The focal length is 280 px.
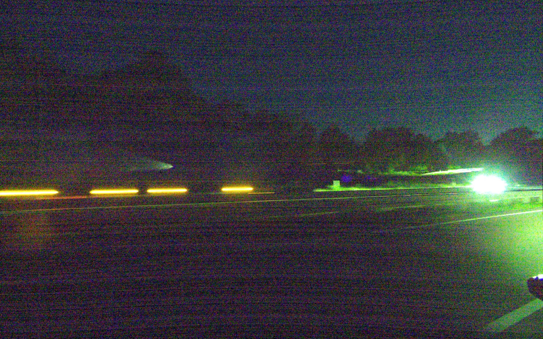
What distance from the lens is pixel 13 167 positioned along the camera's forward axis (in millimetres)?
10348

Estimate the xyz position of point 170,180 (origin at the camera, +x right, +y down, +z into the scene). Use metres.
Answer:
(-4.83, 0.42, 13.09)

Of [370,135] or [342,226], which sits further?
[370,135]

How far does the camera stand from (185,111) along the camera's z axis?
26.8 meters

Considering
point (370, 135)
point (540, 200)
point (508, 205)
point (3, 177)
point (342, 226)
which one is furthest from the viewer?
point (370, 135)

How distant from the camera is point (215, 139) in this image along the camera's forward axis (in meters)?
14.2

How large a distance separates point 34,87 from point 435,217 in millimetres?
30618

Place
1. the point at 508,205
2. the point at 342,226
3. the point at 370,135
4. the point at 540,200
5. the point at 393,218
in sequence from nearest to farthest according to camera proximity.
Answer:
1. the point at 342,226
2. the point at 393,218
3. the point at 508,205
4. the point at 540,200
5. the point at 370,135

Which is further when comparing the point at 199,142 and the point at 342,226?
the point at 199,142

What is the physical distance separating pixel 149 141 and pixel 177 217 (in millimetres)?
8271

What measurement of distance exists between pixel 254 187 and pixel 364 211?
7.00 meters

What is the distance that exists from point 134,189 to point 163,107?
14302 mm

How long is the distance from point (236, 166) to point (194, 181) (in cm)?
235

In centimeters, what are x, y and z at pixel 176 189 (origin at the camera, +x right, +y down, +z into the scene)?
(-460, 82, 1324)

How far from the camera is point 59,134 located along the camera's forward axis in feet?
36.2

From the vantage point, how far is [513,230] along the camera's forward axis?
7505 mm

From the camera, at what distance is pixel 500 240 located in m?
6.29

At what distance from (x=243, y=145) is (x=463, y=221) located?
10238mm

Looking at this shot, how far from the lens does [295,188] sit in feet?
111

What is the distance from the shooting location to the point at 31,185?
10619 millimetres

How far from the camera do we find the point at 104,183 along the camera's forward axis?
11712 mm

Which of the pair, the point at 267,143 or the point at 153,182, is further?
the point at 267,143

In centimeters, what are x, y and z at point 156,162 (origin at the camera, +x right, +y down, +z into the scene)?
(-540, -38, 1286)
